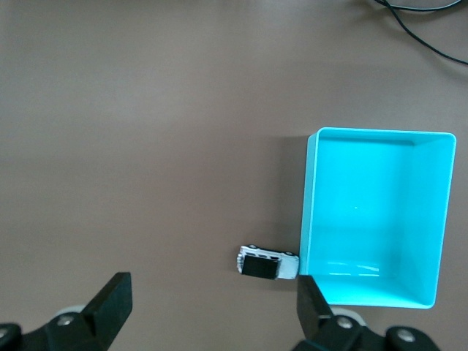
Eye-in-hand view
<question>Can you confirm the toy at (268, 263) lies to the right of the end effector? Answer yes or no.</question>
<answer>Yes.</answer>
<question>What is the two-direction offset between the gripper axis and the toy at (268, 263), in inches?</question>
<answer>right: 3.1; down: 6.3</answer>
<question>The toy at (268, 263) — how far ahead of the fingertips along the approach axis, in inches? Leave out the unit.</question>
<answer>15.3</answer>
